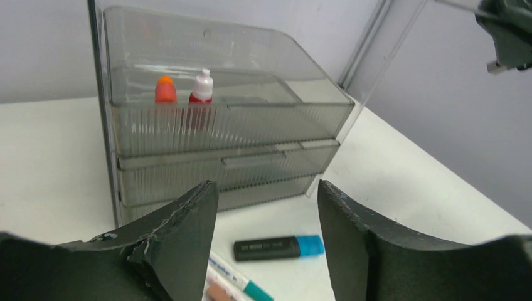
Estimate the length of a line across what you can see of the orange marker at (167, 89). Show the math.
True size ≈ 1.9 cm
Edge pixels: (155, 89), (175, 89)
Size in pixels = 175 - 155 = 20 px
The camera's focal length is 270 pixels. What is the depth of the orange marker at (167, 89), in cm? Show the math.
Depth = focal length × true size / size in pixels = 270 × 1.9 / 20 = 25.6 cm
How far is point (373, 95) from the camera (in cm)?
77.0
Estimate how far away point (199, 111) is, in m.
0.221
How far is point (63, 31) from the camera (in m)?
0.366
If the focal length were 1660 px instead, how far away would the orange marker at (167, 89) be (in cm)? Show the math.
Depth = focal length × true size / size in pixels = 1660 × 1.9 / 20 = 157.7 cm
